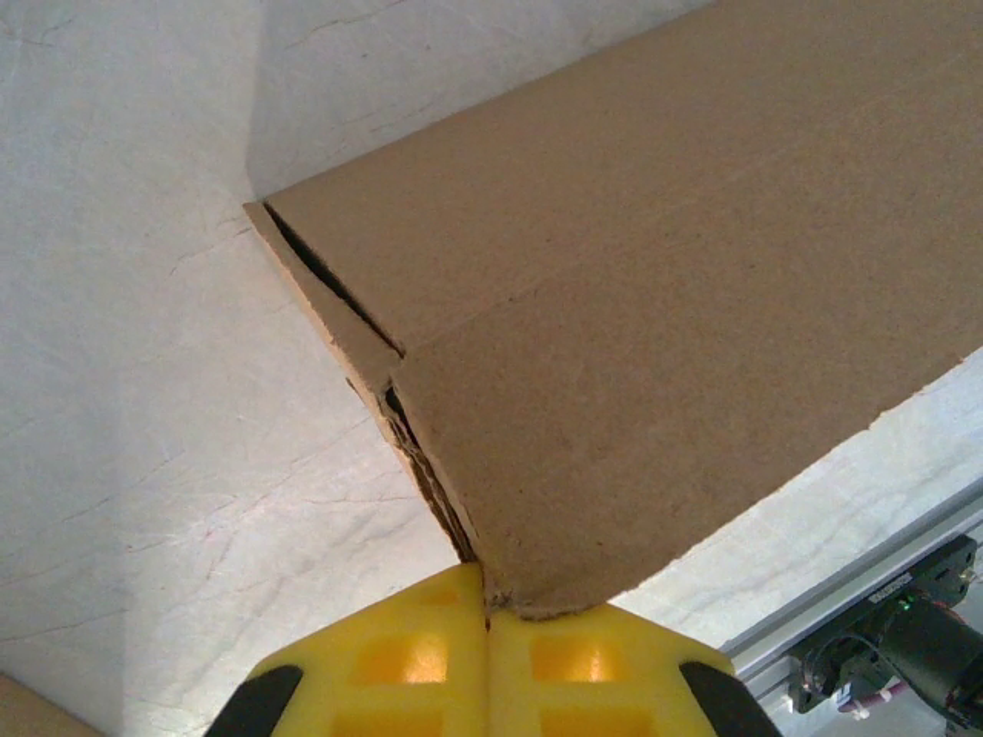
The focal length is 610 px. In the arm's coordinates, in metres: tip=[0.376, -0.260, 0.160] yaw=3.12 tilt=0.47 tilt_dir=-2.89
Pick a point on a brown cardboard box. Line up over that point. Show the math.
Brown cardboard box: pixel (616, 295)
Spot straight below the gripper: (309, 357)
Error right in the image: about 0.032 m
Error up in the image: about 0.042 m
Image right, in the arm's axes = (cos(yaw), sin(yaw)) = (cos(3.12), sin(3.12)) = (-1.000, 0.022)
Image up, in the arm's axes = (-sin(yaw), cos(yaw)) = (-0.022, -1.000)
Move = error right * image right + error up * image up = 0.032 * (-1.000, 0.022) + 0.042 * (-0.022, -1.000) = (-0.033, -0.041) m
Target = tip + move = (0.376, -0.260) + (-0.033, -0.041) = (0.343, -0.301) m
Length of the move = sqrt((-0.033)^2 + (-0.041)^2) = 0.053 m
Lined up before moving (within 0.02 m)? 0.053 >= 0.02, so no
